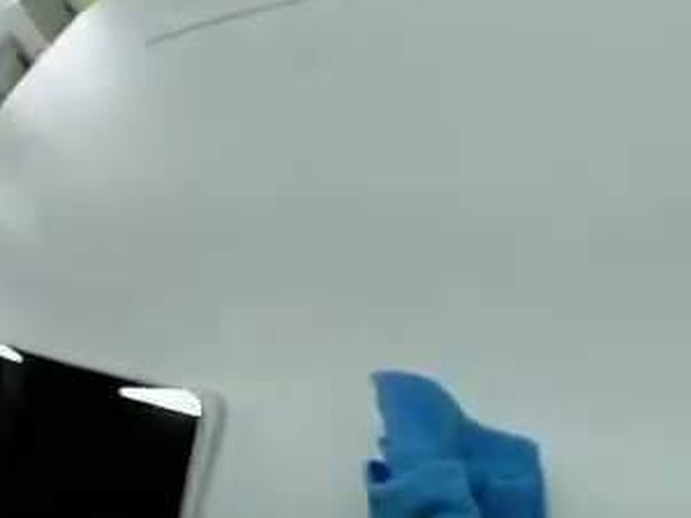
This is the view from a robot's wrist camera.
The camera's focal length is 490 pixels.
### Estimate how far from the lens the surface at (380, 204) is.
9.5 inches.

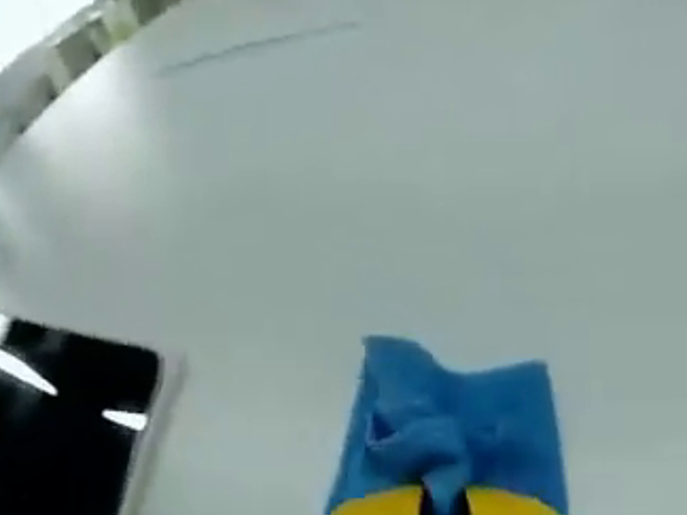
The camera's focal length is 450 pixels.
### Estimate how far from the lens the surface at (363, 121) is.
10.9 inches.

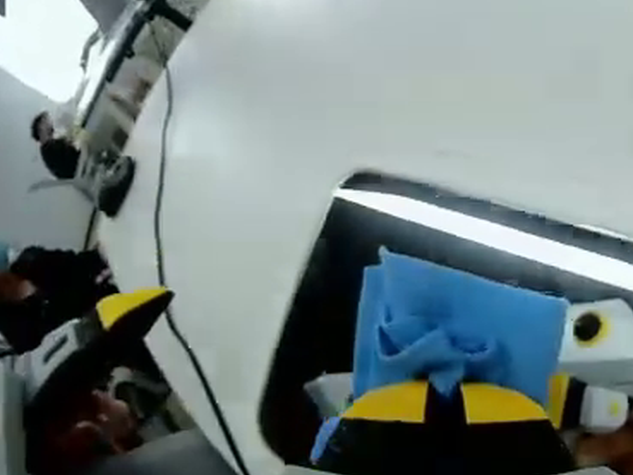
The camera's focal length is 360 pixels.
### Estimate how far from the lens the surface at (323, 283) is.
7.1 inches.

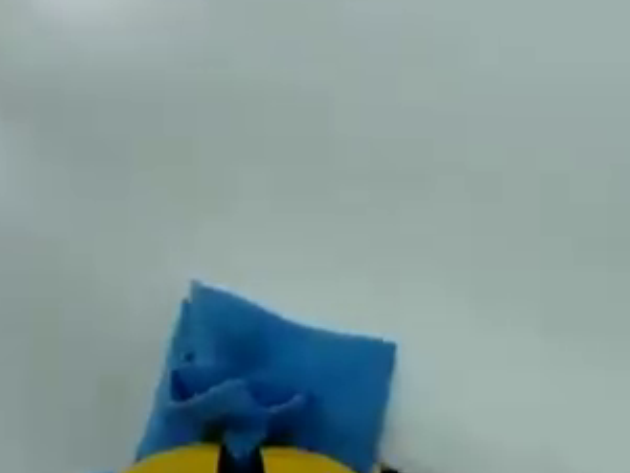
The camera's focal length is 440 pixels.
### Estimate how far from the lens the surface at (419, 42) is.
7.4 inches.

